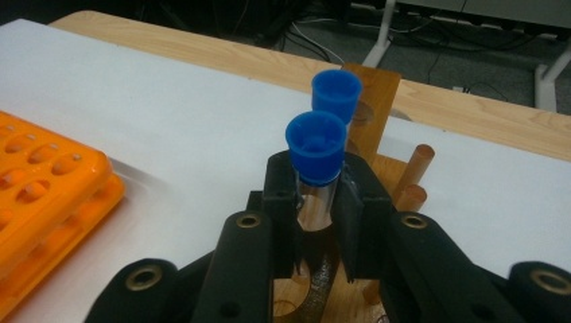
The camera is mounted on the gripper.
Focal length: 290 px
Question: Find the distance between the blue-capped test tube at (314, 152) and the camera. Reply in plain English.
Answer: Estimated at 2.8 in.

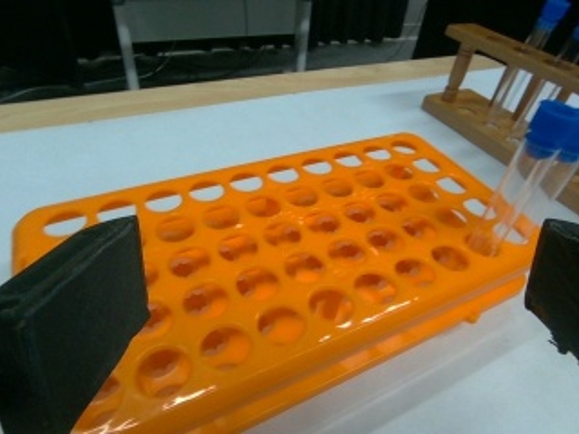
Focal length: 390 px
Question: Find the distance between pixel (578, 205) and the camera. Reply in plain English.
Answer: Estimated at 11.7 in.

